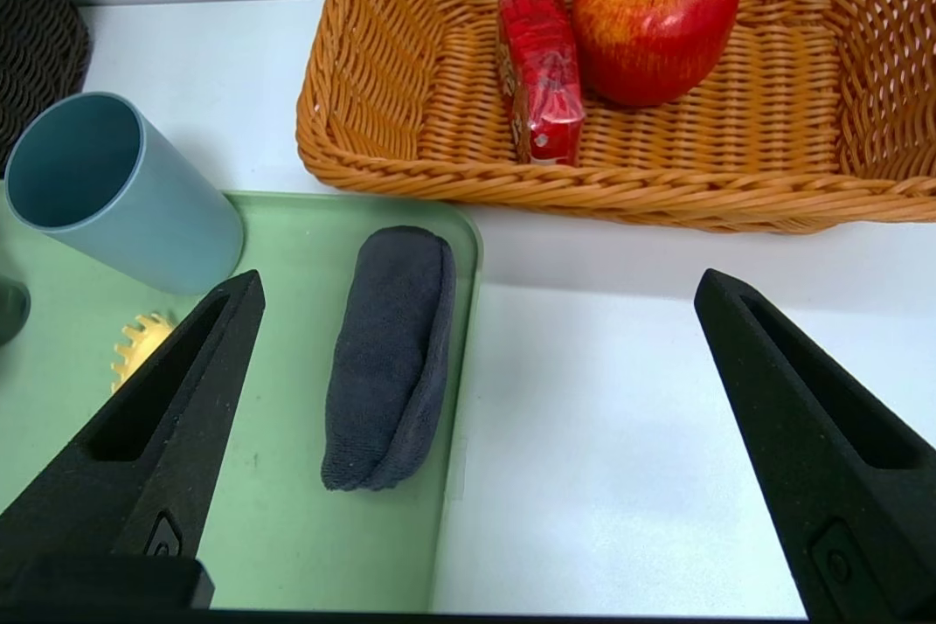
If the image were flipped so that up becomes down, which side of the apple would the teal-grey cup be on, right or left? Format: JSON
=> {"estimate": "left"}
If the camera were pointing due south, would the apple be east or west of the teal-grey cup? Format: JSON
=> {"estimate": "west"}
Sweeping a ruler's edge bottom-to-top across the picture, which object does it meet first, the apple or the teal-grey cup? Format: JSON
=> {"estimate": "the teal-grey cup"}
